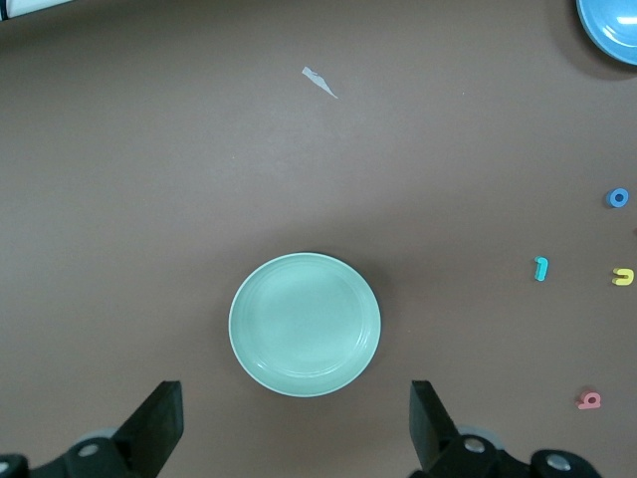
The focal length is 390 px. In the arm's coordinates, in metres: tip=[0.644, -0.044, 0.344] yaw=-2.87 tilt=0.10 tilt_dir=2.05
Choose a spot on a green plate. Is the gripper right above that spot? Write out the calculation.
Green plate: pixel (304, 313)
Going straight down, the gripper lands at: (307, 240)
Gap right in the image: about -0.008 m
Gap up in the image: about -0.097 m
Image right, in the arm's axes = (cos(yaw), sin(yaw)) = (cos(-2.87), sin(-2.87)) = (-0.963, -0.268)
Image up, in the arm's axes = (-sin(yaw), cos(yaw)) = (0.268, -0.963)
Move = gap right * image right + gap up * image up = -0.008 * (-0.963, -0.268) + (-0.097) * (0.268, -0.963) = (-0.018, 0.096) m
Target = tip + move = (0.644, -0.044) + (-0.018, 0.096) = (0.626, 0.052) m
Distance to move = sqrt((-0.018)^2 + 0.096^2) = 0.098 m
Lined up (within 0.02 m)? 0.098 >= 0.02, so no
